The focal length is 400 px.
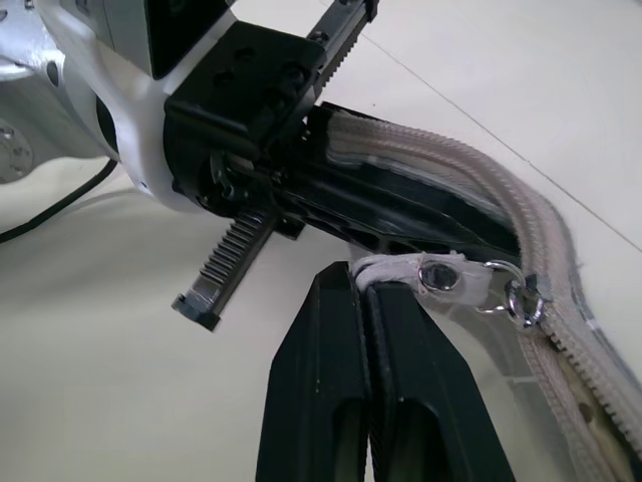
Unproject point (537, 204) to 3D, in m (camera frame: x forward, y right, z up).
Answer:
(0.096, 0.054, 0.009)

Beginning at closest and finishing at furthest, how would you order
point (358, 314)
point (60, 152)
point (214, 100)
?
point (358, 314) → point (214, 100) → point (60, 152)

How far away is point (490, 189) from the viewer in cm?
10.1

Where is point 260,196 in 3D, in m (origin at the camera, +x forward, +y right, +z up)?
(0.114, -0.016, 0.013)

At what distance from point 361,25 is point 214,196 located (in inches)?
2.96

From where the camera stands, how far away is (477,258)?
9.3cm

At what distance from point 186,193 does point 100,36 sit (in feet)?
0.155

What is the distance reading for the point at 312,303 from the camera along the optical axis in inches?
2.89

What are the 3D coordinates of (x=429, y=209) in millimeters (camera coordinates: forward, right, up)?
(102, 29, 8)

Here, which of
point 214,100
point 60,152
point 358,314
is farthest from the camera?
point 60,152

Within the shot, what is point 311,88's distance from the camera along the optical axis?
0.361 ft

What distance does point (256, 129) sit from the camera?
9.8 cm

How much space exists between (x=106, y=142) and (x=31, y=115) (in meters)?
0.042

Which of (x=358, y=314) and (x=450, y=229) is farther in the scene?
(x=450, y=229)

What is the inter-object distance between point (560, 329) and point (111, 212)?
0.232m

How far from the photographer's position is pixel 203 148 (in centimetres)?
10.8

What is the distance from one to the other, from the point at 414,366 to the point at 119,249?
199mm

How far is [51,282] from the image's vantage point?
0.208 m

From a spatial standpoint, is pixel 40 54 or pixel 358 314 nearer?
pixel 358 314

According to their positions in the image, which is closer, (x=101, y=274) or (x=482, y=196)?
(x=482, y=196)

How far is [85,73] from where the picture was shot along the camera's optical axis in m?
0.100

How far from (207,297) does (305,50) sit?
0.072m

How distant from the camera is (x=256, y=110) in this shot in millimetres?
97
